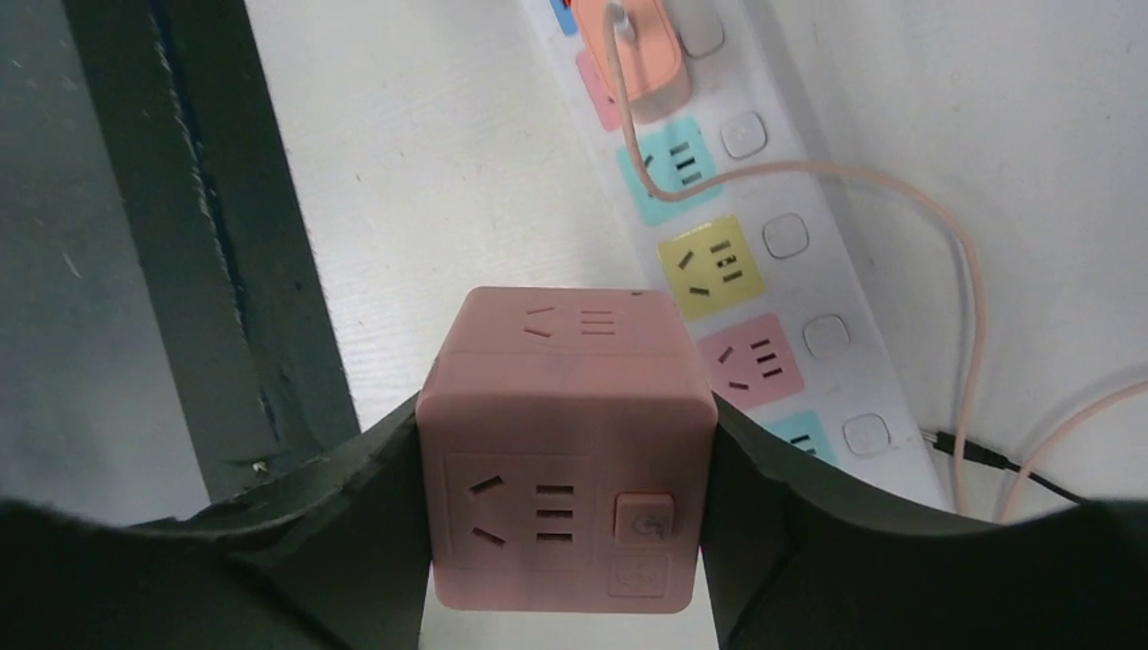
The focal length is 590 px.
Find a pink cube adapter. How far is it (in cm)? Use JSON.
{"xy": [566, 447], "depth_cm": 11.0}
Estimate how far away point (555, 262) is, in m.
0.279
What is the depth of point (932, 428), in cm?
24.3
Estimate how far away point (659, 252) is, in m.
0.231
